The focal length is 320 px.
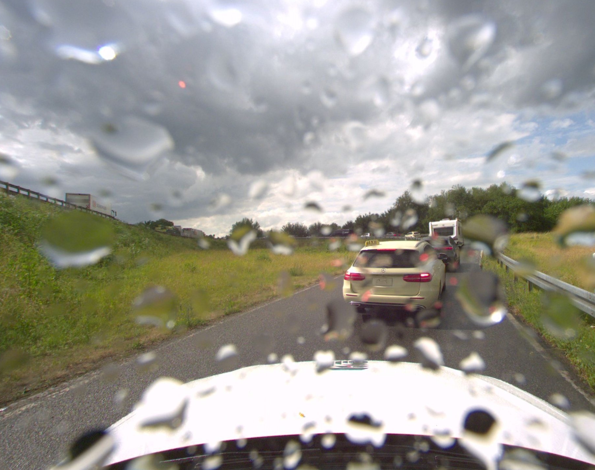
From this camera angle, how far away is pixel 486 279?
9507 mm

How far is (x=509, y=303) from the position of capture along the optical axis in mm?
6263

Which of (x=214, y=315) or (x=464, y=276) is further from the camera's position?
(x=464, y=276)

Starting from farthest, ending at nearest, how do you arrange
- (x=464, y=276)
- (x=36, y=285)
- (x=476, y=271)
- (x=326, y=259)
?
(x=326, y=259)
(x=476, y=271)
(x=464, y=276)
(x=36, y=285)

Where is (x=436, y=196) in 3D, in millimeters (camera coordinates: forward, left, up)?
(75008, -34841, 9511)

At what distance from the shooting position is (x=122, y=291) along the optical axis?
9801mm

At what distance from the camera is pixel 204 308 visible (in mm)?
8313

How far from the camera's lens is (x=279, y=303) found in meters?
7.94

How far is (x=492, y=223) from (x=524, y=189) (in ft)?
38.5

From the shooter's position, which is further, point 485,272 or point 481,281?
point 485,272

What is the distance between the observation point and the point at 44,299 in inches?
309

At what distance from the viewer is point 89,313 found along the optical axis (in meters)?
8.07

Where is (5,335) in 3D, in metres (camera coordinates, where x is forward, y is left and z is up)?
(5.72, 4.60, -1.60)

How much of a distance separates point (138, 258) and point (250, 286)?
13.9 meters

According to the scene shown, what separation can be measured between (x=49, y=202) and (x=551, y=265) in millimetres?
34632

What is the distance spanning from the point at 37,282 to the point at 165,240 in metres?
45.9

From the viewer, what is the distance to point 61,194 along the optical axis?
138 ft

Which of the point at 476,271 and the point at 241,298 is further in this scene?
the point at 476,271

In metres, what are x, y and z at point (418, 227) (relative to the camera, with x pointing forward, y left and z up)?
(69.20, -27.99, 1.66)

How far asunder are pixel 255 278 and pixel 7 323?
8499 millimetres

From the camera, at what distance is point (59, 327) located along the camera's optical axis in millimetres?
6608

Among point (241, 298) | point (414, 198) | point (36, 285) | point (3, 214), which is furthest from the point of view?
point (414, 198)

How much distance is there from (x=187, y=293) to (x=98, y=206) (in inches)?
1657
